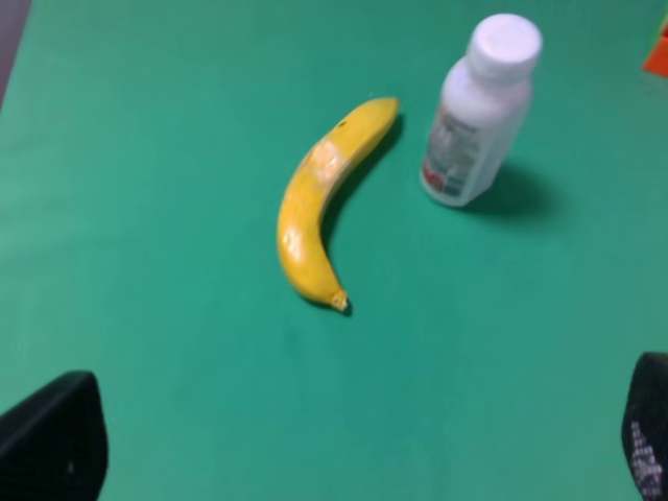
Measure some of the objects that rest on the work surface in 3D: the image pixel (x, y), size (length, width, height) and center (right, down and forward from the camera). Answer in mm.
1. white plastic bottle: [485, 98]; [49, 46, 148]; [93, -81, 429] mm
2. yellow banana: [305, 262]; [176, 62, 30]; [1, -44, 472] mm

